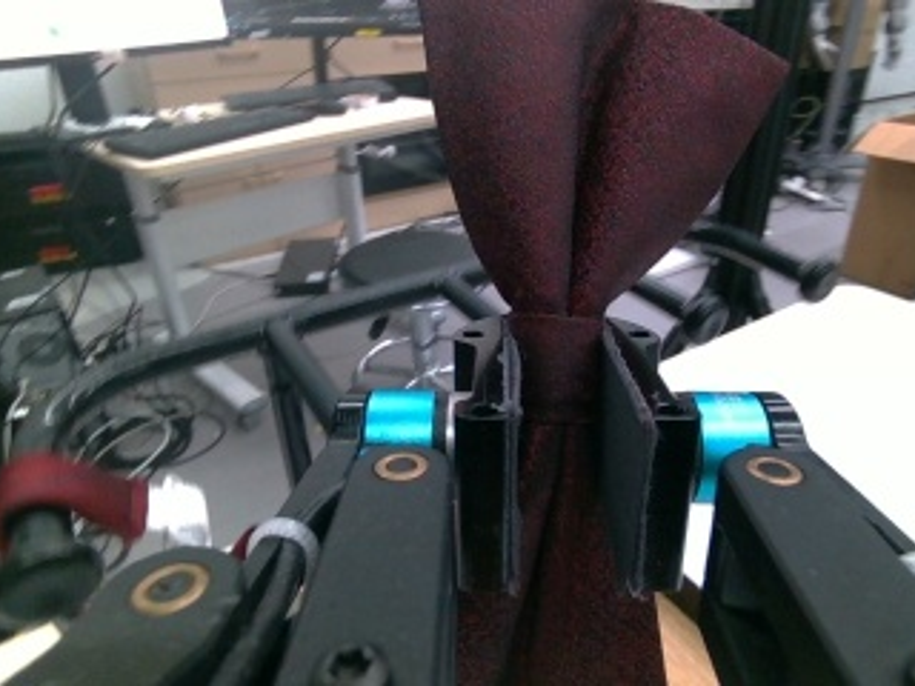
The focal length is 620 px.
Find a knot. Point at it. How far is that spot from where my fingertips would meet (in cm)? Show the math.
Where the fingertips would meet: pixel (545, 383), depth ≈ 11.4 cm
Knot: pixel (556, 338), depth ≈ 8.9 cm
Ahead = object depth - fingertip depth = 8.9 - 11.4 = -2.5 cm
Right of the fingertips ≈ 0.0 cm
Down from the fingertips ≈ -0.8 cm
Straight-line distance = √(ahead² + right² + down²) = √((-2.5)² + 0.0² + (-0.8)²) = 2.6 cm
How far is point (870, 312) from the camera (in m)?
0.564
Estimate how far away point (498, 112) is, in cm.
8.6
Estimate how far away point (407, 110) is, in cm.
152.2
